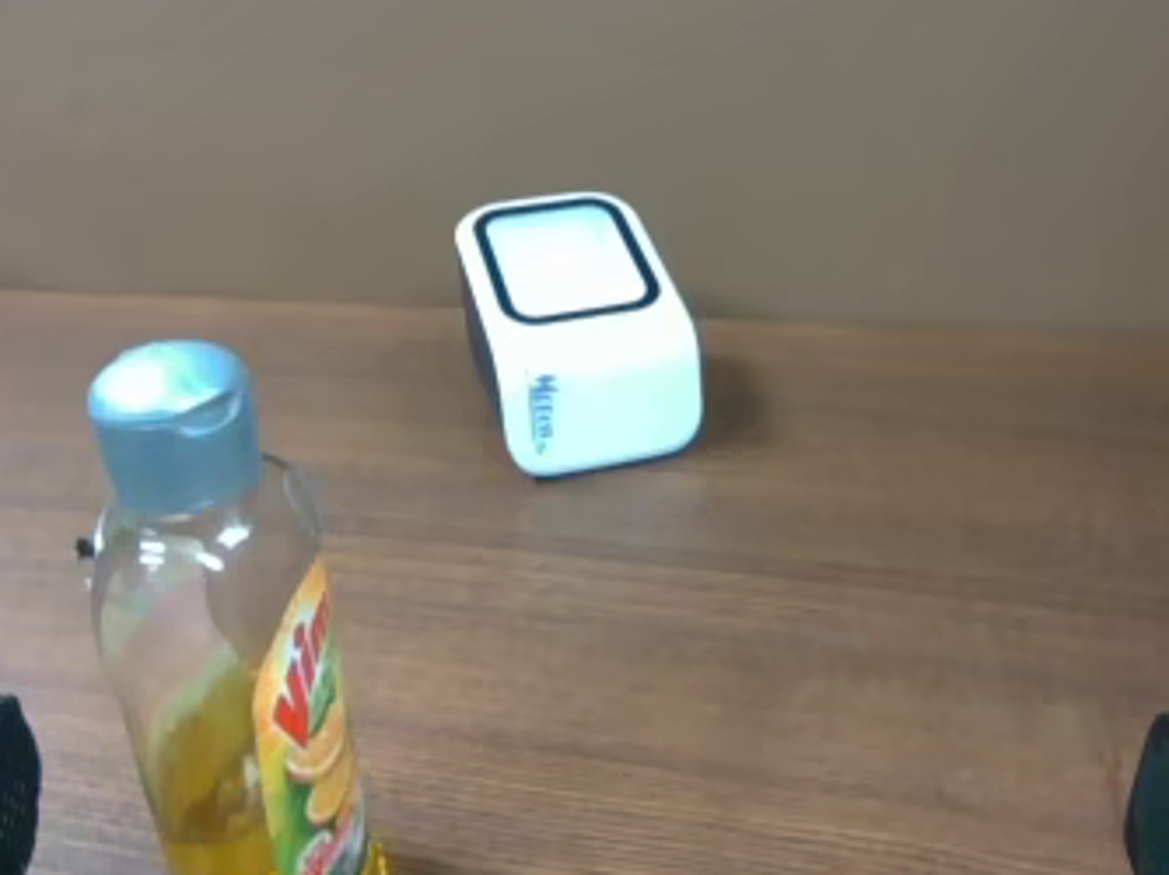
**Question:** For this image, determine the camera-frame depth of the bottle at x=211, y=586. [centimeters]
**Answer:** 22.6 cm.

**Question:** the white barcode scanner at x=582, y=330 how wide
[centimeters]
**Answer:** 9.3 cm.

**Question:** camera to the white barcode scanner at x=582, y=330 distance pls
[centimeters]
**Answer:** 48.3 cm.

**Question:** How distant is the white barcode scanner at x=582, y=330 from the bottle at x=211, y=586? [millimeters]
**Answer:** 273 mm.

